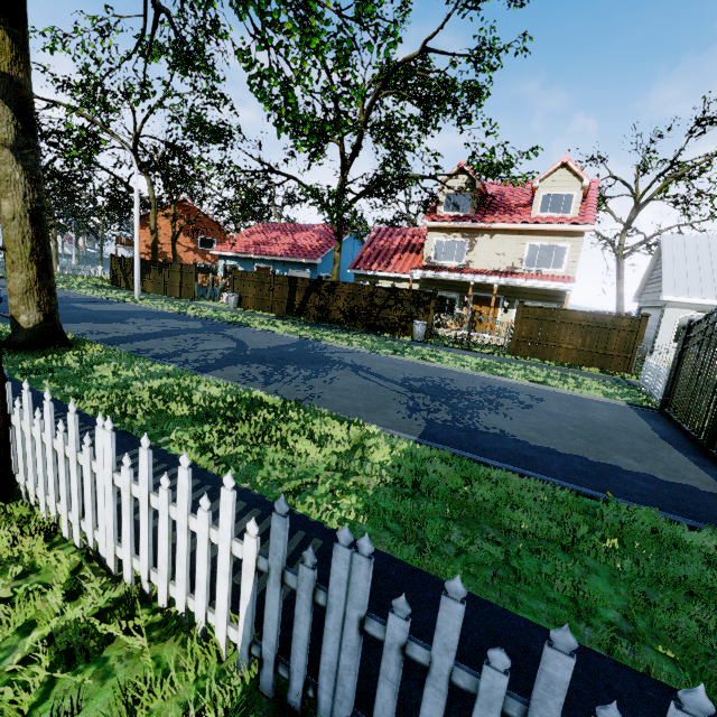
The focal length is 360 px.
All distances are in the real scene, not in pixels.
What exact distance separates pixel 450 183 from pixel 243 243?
17.3m

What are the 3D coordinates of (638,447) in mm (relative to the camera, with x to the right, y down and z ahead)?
(5433, 1731, 6969)

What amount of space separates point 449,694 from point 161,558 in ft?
6.49

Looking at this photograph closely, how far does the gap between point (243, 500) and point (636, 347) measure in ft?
52.0

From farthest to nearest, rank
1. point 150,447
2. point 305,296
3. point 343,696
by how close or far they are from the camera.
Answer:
1. point 305,296
2. point 150,447
3. point 343,696

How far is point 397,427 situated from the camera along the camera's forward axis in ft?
21.8

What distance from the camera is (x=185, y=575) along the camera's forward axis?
226 centimetres

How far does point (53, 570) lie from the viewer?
8.09 feet

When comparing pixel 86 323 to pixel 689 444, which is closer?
pixel 689 444

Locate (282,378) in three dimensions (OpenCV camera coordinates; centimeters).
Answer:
(-189, 49, 896)

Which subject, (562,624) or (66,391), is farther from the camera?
(66,391)

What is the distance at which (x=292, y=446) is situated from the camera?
5145 millimetres

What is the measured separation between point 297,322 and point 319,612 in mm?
18063

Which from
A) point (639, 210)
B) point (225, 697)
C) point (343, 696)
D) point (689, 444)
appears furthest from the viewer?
point (639, 210)

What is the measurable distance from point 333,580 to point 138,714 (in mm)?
1111

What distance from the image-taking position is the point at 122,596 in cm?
253

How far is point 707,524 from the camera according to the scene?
14.2 feet

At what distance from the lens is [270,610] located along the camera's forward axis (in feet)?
6.33

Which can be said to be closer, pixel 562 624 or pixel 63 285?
pixel 562 624

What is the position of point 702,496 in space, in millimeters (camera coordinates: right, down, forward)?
(5071, 2037, 5277)

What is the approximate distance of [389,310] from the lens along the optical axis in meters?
18.6

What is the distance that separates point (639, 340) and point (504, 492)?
1325 centimetres

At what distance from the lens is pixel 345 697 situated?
1.76 m
